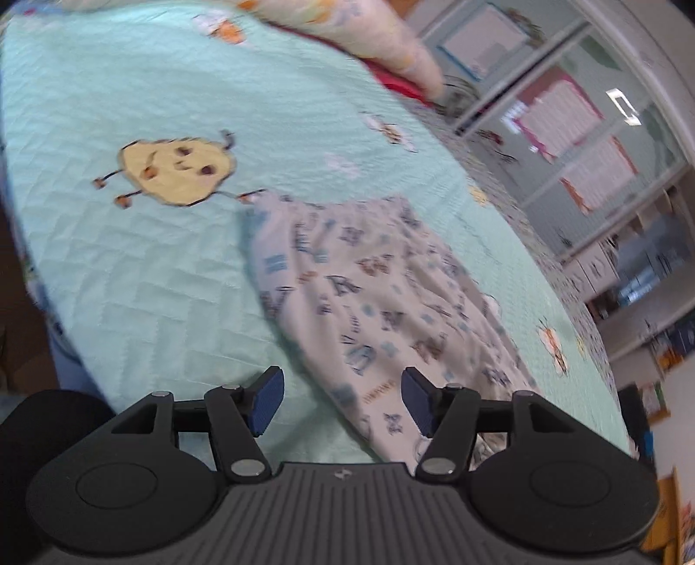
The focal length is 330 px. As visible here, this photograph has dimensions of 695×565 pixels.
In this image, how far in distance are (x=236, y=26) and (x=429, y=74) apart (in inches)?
41.31

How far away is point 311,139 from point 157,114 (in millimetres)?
183

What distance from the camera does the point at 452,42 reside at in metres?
1.78

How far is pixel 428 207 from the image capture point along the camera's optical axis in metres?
0.46

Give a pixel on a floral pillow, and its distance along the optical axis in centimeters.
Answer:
[369,39], 66.5 centimeters

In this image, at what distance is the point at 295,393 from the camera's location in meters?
0.17

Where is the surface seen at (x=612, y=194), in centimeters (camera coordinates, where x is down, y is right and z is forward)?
(-76.5, 206.5, 174.1)

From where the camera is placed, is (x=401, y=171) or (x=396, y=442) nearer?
(x=396, y=442)

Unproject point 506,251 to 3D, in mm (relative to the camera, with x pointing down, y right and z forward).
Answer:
(-96, 366, 657)

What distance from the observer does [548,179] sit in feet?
6.43

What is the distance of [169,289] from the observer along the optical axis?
14.9cm

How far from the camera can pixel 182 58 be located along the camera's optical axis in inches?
10.30

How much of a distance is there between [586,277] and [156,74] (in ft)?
9.34

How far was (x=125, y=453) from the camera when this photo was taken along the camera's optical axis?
5.5 centimetres

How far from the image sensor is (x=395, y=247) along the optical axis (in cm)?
28.1

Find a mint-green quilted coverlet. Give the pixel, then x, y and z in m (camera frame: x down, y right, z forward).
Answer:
(152, 270), at (-0.013, -0.100, 0.147)

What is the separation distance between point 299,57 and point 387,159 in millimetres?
314

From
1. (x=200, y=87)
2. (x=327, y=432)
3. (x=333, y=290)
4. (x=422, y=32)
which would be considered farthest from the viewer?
(x=422, y=32)

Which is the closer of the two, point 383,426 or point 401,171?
point 383,426
